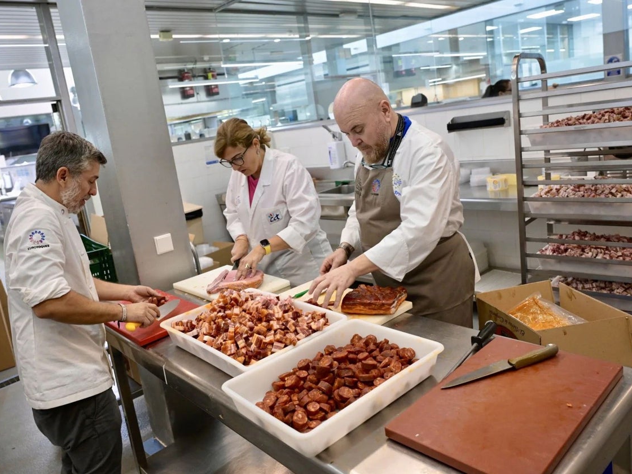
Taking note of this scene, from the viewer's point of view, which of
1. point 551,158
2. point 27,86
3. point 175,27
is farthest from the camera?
point 175,27

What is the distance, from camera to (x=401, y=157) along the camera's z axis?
7.01ft

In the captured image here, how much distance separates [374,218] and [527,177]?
2.16 metres

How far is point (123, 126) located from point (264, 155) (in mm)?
832

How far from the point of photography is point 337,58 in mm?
5862

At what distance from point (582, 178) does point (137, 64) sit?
2.58m

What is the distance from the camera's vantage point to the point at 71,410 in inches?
80.2

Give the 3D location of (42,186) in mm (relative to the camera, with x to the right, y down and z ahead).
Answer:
(-1098, -202, 1992)

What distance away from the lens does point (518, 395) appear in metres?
1.24

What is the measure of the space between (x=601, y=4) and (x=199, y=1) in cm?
486

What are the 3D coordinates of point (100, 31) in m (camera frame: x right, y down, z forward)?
(-1.15, -1.09, 2.64)

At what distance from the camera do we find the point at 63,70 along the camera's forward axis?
6077 mm

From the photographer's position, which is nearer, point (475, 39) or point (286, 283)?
point (286, 283)

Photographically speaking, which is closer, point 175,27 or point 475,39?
point 475,39

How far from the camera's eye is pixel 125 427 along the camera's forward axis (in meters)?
3.60

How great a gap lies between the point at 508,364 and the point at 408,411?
0.32 m

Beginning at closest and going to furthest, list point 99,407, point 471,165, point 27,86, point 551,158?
point 99,407 < point 551,158 < point 471,165 < point 27,86

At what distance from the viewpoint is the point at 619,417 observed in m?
1.21

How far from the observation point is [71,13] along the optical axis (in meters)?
2.69

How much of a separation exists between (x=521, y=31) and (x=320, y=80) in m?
2.53

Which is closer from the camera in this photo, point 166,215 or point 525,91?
point 166,215

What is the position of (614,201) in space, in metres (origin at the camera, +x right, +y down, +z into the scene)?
(1.58, -0.19, 2.61)

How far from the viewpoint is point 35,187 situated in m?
1.99
